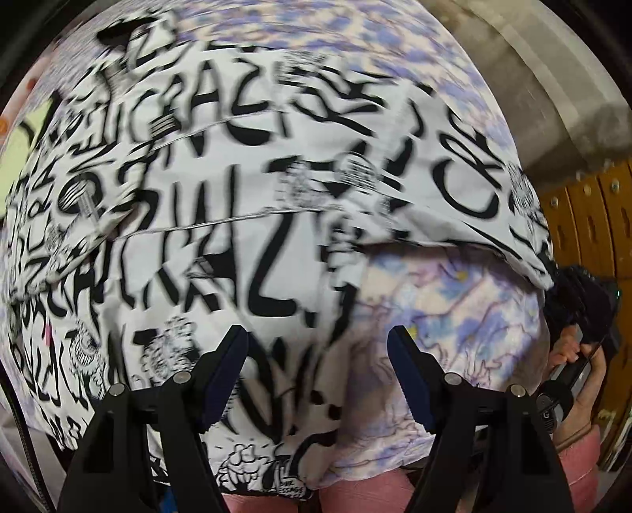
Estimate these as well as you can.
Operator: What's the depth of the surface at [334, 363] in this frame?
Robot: 18.2 cm.
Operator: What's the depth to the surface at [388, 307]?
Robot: 21.2 cm.
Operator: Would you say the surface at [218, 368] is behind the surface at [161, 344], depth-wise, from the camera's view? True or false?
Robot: False.
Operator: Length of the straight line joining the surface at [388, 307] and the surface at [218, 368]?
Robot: 16.7 cm.
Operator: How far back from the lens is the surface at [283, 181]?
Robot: 19.5 cm.
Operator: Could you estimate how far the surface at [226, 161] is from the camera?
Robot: 20.3 cm.
